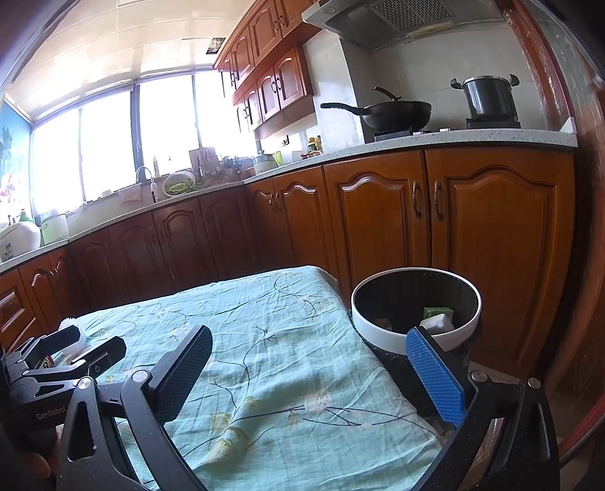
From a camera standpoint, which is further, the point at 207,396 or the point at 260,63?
the point at 260,63

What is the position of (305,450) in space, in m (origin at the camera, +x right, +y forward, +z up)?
(-0.001, 0.155, -0.170)

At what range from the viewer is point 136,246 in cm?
125.4

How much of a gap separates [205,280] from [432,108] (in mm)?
1815

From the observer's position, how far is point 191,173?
68.93 inches

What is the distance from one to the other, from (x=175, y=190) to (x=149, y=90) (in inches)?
50.52

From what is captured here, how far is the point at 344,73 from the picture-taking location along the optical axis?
3.041ft

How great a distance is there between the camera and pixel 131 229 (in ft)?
3.999

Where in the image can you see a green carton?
(438, 311)

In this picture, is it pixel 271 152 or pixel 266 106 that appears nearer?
pixel 266 106

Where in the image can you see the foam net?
[80,341]

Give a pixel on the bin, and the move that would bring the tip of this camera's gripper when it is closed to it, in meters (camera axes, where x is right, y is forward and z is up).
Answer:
(416, 302), offset (0.202, 0.267, -0.044)

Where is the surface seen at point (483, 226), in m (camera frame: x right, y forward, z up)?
(0.470, 0.486, 0.088)

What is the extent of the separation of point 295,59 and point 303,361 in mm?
1643

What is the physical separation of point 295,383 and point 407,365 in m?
0.132

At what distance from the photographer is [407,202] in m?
0.659

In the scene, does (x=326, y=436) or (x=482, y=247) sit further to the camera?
(x=482, y=247)

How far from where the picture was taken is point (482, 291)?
21.06 inches

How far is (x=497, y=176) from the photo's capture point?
0.405 m

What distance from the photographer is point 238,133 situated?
209.9cm
